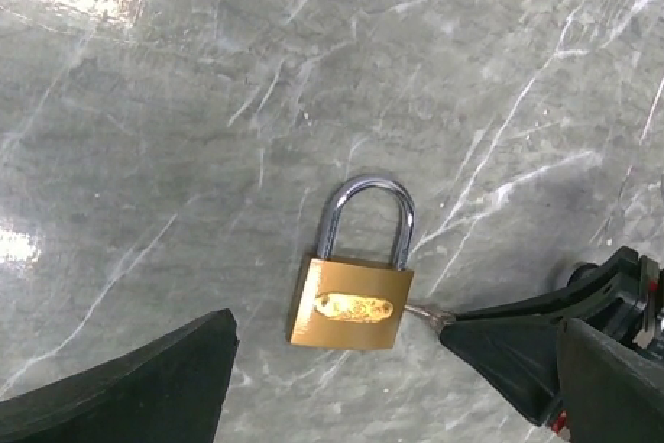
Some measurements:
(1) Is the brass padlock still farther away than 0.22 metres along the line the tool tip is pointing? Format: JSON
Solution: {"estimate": false}
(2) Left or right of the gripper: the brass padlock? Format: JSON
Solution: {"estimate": "left"}
